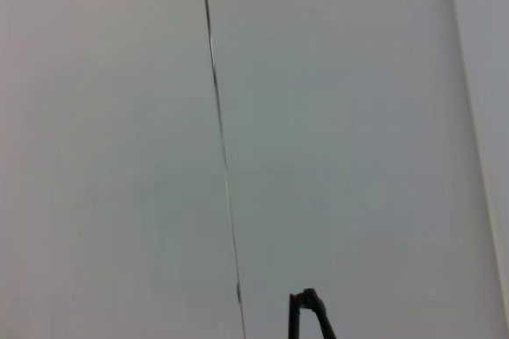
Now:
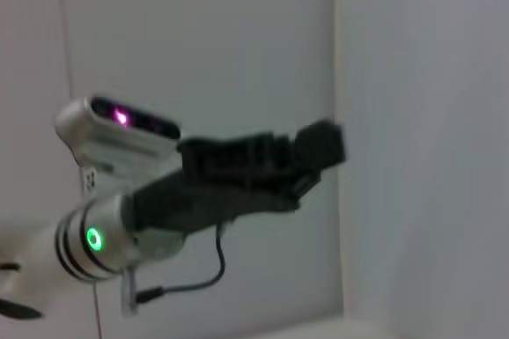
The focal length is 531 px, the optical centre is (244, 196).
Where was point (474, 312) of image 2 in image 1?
out of view
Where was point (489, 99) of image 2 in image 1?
out of view
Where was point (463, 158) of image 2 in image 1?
out of view
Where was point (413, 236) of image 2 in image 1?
out of view
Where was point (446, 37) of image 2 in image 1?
out of view
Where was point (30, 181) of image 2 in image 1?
out of view
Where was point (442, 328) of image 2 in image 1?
out of view
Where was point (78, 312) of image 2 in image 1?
out of view
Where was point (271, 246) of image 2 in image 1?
out of view
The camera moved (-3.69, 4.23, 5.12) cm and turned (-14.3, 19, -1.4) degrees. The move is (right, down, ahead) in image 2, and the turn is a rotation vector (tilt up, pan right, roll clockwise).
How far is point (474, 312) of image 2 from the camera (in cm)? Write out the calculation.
Same point in image 1: out of view, so can't triangulate
Estimated depth ≈ 66.3 cm
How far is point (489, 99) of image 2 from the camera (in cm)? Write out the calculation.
Same point in image 1: out of view, so can't triangulate
Estimated depth ≈ 60.4 cm
